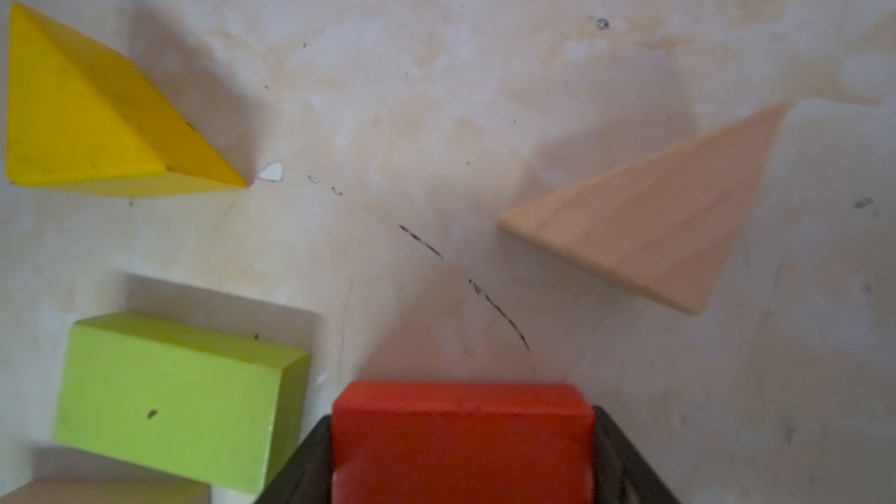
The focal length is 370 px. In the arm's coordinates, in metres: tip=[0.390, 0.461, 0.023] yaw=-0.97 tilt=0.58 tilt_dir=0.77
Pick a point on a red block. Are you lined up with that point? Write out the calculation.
Red block: at (460, 454)
Where the gripper would land: (450, 440)
Gap right in the image ≈ 0.004 m
Gap up in the image ≈ 0.002 m
Image right, in the arm's axes = (cos(yaw), sin(yaw)) = (cos(-0.97), sin(-0.97)) = (0.565, -0.825)
Image up, in the arm's axes = (-sin(yaw), cos(yaw)) = (0.825, 0.565)
Move = gap right × image right + gap up × image up = 0.004 × (0.565, -0.825) + 0.002 × (0.825, 0.565) = (0.004, -0.002) m
New position = tip + move = (0.390, 0.461) + (0.004, -0.002) = (0.394, 0.459) m
Distance to move = √(0.004² + (-0.002)²) = 0.004 m
Lined up (within 0.02 m)? 0.004 < 0.02, so yes
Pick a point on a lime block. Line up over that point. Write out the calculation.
Lime block: at (172, 403)
Where the gripper would land: (450, 440)
Gap right in the image ≈ -0.069 m
Gap up in the image ≈ 0.009 m
Image right, in the arm's axes = (cos(yaw), sin(yaw)) = (cos(-0.97), sin(-0.97)) = (0.565, -0.825)
Image up, in the arm's axes = (-sin(yaw), cos(yaw)) = (0.825, 0.565)
Move = gap right × image right + gap up × image up = -0.069 × (0.565, -0.825) + 0.009 × (0.825, 0.565) = (-0.032, 0.062) m
New position = tip + move = (0.390, 0.461) + (-0.032, 0.062) = (0.358, 0.523) m
Distance to move = √((-0.032)² + 0.062²) = 0.070 m
Lined up to begin with (within 0.02 m)? 0.070 ≥ 0.02, so no
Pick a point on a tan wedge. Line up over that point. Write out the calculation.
Tan wedge: at (645, 223)
Where the gripper would land: (450, 440)
Gap right in the image ≈ 0.039 m
Gap up in the image ≈ 0.048 m
Image right, in the arm's axes = (cos(yaw), sin(yaw)) = (cos(-0.97), sin(-0.97)) = (0.565, -0.825)
Image up, in the arm's axes = (-sin(yaw), cos(yaw)) = (0.825, 0.565)
Move = gap right × image right + gap up × image up = 0.039 × (0.565, -0.825) + 0.048 × (0.825, 0.565) = (0.062, -0.005) m
New position = tip + move = (0.390, 0.461) + (0.062, -0.005) = (0.452, 0.456) m
Distance to move = √(0.062² + (-0.005)²) = 0.062 m
Lined up to begin with (within 0.02 m)? 0.062 ≥ 0.02, so no
